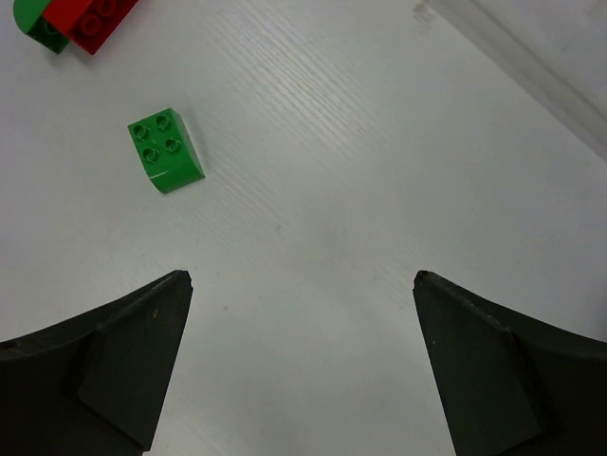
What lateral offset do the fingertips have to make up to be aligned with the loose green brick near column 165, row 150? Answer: 8.8 centimetres left
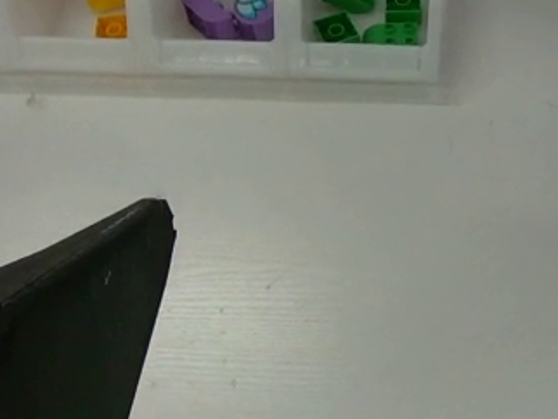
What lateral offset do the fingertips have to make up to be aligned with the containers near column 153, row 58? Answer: 17.8 centimetres left
